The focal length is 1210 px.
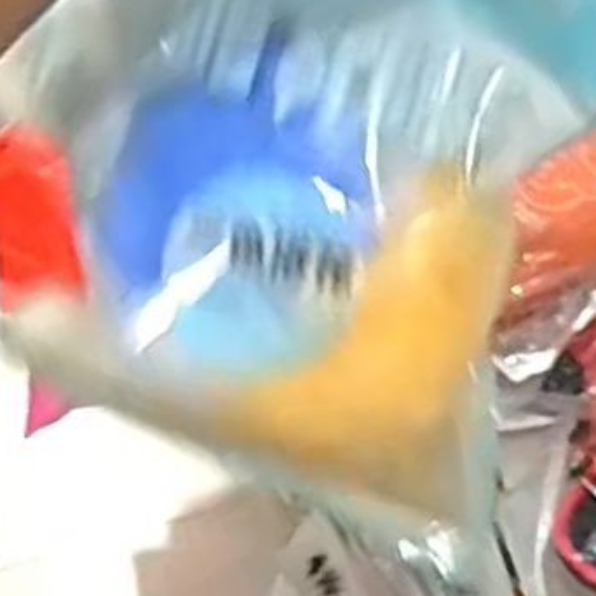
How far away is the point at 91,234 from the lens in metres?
0.385

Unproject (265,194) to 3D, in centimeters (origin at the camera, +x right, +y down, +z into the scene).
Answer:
(-0.9, -3.0, 34.8)

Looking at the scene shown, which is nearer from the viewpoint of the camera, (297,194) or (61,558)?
(297,194)

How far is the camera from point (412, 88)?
345 mm

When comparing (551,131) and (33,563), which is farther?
(33,563)

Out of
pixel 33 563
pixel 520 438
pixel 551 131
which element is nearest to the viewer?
pixel 551 131

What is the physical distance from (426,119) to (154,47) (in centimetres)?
8.8

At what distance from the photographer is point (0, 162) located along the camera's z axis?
1016mm

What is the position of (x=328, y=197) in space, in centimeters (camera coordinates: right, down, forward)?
(0.9, -2.9, 34.5)

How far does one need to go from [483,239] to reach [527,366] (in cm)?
25.4

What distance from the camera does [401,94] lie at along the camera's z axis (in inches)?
13.58

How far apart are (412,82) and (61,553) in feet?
4.056

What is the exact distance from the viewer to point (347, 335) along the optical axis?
35.8cm

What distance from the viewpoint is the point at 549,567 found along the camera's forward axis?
0.594 meters

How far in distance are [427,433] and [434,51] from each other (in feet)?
0.398

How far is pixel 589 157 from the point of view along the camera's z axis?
2.043ft

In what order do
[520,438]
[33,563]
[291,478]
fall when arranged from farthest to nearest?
[33,563]
[520,438]
[291,478]

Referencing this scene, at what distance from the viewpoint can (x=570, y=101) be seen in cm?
33.3

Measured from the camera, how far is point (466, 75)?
1.129ft

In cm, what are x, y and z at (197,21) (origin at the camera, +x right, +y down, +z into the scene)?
(-2.9, -8.1, 36.0)

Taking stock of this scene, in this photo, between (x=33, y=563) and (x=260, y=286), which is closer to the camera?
(x=260, y=286)

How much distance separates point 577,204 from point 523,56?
28.3cm

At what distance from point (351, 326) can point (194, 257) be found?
1.98 inches
